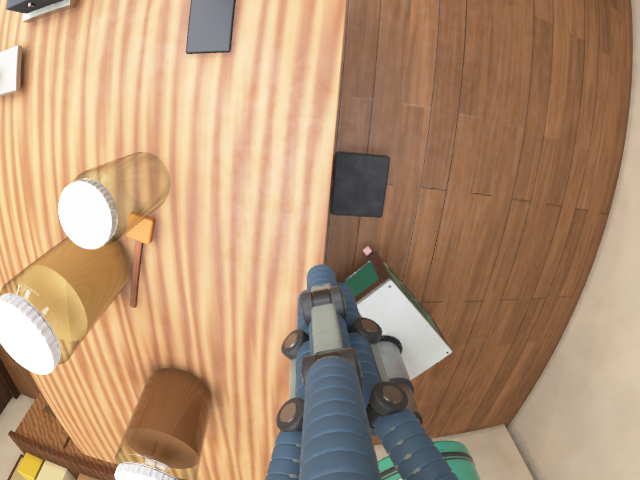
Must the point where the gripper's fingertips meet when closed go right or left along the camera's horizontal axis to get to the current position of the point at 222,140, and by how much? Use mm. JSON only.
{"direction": "left", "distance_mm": 166}

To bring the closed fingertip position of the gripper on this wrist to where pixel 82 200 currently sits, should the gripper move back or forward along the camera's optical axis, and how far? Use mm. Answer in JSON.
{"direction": "forward", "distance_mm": 162}

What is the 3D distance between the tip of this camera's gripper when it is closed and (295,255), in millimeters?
432

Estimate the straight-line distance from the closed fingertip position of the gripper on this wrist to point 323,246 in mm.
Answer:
426

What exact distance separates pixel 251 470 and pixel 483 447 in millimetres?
2124

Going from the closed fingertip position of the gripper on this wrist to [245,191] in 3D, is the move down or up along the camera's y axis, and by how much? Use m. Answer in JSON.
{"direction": "up", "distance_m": 0.116}

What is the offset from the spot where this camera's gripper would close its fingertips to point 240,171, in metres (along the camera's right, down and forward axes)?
(-0.138, -0.149, 0.362)

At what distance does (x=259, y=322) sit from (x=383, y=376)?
22.38 inches

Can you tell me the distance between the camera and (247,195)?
21.75 inches

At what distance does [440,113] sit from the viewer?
4.119ft

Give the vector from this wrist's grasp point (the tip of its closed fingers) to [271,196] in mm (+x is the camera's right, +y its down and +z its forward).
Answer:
(-87, -107, 383)

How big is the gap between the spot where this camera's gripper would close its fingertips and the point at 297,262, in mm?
438

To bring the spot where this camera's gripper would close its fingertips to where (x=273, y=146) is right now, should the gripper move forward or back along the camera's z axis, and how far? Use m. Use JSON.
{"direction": "forward", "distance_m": 0.350}

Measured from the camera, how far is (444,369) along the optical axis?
184.1cm

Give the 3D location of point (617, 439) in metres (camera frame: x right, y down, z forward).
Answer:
(1.826, 1.225, 1.116)

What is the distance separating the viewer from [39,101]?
0.44 metres

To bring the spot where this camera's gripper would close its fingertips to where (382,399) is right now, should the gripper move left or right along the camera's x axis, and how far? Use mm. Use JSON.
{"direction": "right", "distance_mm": 19}

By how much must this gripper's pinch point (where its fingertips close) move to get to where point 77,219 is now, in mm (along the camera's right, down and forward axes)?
(-320, -59, 170)

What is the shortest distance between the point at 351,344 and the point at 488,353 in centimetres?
212.6

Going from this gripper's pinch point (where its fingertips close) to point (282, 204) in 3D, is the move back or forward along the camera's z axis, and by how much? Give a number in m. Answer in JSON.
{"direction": "forward", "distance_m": 0.390}
